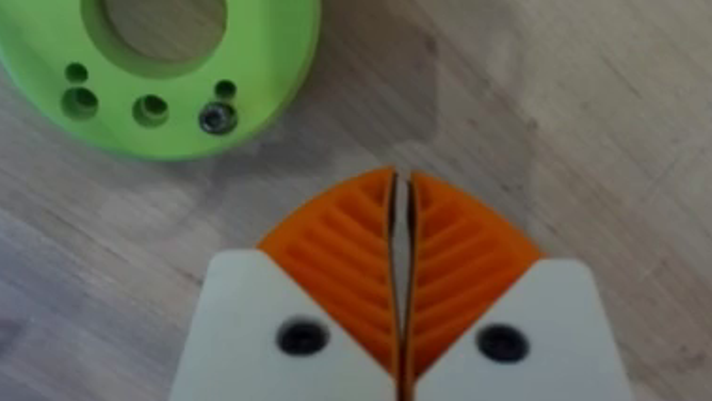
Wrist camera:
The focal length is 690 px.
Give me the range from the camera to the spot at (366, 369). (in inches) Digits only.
4.5
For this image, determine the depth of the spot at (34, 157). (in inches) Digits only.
8.6
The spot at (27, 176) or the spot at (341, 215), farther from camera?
spot at (27, 176)
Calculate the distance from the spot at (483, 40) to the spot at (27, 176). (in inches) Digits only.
5.9
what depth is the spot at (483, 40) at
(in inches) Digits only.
8.5
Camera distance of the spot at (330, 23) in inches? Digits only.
8.2
